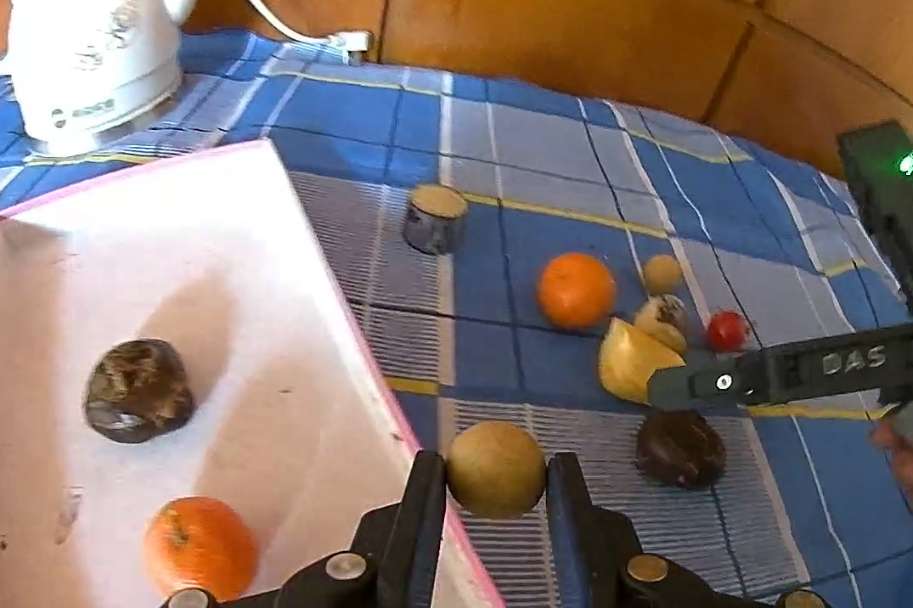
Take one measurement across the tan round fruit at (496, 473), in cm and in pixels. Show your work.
Real size ≈ 2.2 cm
Edge pixels: (496, 420), (496, 519)
Size in the image = 519 − 420 = 99 px
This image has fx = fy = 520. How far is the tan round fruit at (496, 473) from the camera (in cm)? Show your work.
Depth = focal length × real size / size in the image = 520 × 2.2 / 99 = 11.6 cm
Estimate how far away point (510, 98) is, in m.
0.45
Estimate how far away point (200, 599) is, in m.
0.06
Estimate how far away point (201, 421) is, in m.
0.19
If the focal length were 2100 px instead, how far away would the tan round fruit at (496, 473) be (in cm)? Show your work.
Depth = focal length × real size / size in the image = 2100 × 2.2 / 99 = 46.7 cm
